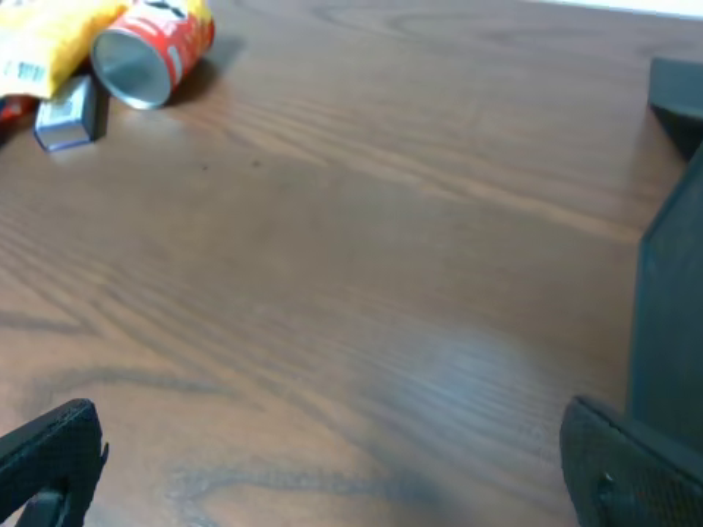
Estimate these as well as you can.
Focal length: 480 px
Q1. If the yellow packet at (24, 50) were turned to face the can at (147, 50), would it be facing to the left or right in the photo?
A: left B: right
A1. B

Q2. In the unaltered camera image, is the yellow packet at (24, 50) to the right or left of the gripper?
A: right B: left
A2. B

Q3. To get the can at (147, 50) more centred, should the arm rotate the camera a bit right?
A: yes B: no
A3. B

